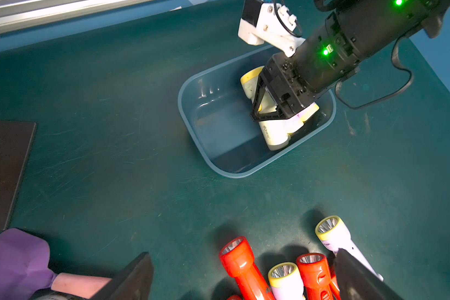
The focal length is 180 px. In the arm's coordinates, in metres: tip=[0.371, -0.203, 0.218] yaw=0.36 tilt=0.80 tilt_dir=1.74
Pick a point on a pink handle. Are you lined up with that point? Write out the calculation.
Pink handle: at (73, 284)
Spot straight below the gripper: (218, 223)
Gap right in the picture ≈ -0.171 m
Gap up in the picture ≈ -0.060 m
Picture right, in the arm's axes = (cos(yaw), sin(yaw)) = (cos(0.36), sin(0.36)) = (0.936, 0.352)
Picture up, in the arm's axes = (-sin(yaw), cos(yaw)) = (-0.352, 0.936)
Move = gap right · picture right + gap up · picture up = -0.171 · (0.936, 0.352) + (-0.060) · (-0.352, 0.936) = (-0.139, -0.116) m
New position = tip + move = (0.371, -0.203) + (-0.139, -0.116) = (0.232, -0.319) m
Length of the move = √((-0.139)² + (-0.116)²) = 0.181 m
Lined up (within 0.02 m)? 0.181 ≥ 0.02, so no
